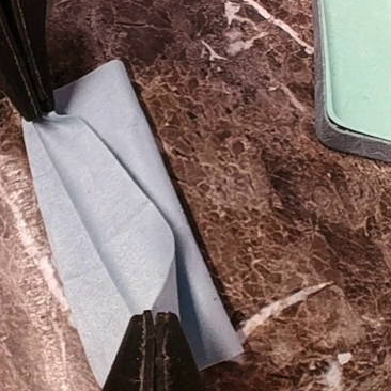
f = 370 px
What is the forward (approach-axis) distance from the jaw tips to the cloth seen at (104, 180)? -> 6.5 centimeters.
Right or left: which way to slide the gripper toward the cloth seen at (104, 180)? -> Left.
